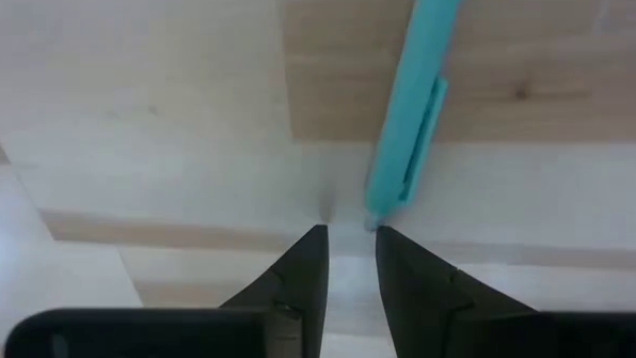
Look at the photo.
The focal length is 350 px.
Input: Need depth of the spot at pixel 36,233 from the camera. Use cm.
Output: 13.6 centimetres.
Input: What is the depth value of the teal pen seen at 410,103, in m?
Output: 0.086 metres.
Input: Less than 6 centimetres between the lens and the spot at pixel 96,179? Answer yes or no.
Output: No.
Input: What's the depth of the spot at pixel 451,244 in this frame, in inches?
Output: 4.4 inches.
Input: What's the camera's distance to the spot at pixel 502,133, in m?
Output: 0.091 metres.
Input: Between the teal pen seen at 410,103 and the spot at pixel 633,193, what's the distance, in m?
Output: 0.070 metres.
